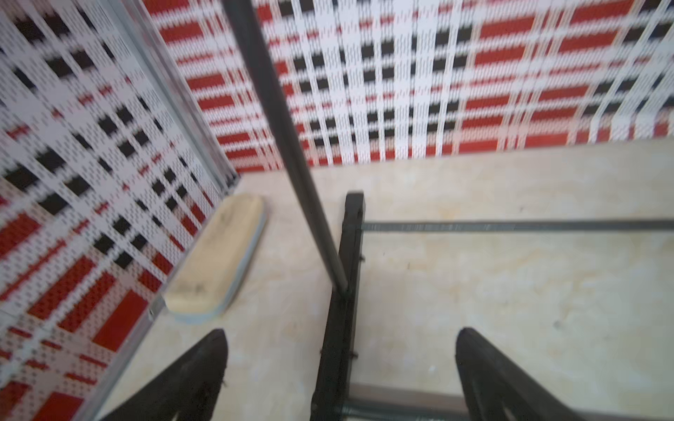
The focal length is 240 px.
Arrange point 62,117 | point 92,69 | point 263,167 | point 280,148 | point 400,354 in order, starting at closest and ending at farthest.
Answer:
1. point 280,148
2. point 400,354
3. point 62,117
4. point 92,69
5. point 263,167

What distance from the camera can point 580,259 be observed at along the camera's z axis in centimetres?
26.0

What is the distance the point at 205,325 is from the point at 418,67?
1.486ft

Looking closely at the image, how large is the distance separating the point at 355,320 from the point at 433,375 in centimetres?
8.4

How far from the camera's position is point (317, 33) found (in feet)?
1.161

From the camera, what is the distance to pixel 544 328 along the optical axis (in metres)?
0.221

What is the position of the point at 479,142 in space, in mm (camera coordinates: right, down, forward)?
(266, -117, 453)

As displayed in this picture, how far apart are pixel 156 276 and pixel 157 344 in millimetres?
147

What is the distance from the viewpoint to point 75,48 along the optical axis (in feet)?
0.953

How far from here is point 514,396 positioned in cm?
6.3

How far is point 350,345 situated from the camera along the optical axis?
229 mm

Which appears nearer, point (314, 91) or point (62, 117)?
point (62, 117)

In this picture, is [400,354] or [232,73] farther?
[232,73]

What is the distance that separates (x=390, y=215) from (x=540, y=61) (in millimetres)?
316

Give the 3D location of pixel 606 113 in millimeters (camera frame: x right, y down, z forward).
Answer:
(450, -149, 399)

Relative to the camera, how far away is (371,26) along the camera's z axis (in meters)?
0.345

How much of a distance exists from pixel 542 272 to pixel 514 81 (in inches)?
11.39

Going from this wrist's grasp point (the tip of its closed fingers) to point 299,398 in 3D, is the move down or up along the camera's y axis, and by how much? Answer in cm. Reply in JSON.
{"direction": "down", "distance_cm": 11.1}

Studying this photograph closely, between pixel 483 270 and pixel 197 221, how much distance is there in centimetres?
49.0

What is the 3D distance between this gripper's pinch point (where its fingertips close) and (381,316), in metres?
0.174

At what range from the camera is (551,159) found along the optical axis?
1.246 feet

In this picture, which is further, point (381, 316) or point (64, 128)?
point (64, 128)

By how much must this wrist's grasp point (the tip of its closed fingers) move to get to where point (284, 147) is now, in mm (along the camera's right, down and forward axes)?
(-33, -84, 44)

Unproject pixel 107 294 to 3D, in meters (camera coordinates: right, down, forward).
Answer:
(-0.309, 0.108, 0.312)

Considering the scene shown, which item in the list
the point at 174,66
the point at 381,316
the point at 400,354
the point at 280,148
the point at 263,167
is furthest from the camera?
the point at 263,167

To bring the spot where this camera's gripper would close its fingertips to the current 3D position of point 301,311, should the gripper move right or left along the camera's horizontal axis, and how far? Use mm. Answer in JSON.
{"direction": "left", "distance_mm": 45}

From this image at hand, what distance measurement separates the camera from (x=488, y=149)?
0.457 metres
